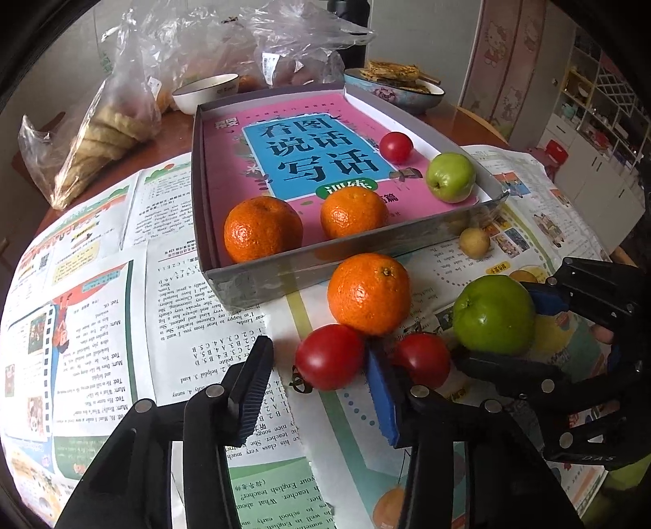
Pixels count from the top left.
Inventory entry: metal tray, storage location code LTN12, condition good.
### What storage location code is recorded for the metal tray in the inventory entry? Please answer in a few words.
LTN12

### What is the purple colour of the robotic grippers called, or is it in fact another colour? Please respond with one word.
Black

### Tell me the distance between the camera and the orange @ (368, 293). Measure in metres.
0.104 m

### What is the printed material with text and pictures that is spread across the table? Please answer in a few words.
Newspaper sheets

### what is distance between the green apple @ (451, 177) and the red tomato @ (330, 356)
Measure in metres.
0.149 m

### Depth to the green apple @ (451, 177), please. Measure in metres.
0.154 m

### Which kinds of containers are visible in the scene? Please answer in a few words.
Metal tray, bowls, plastic bags

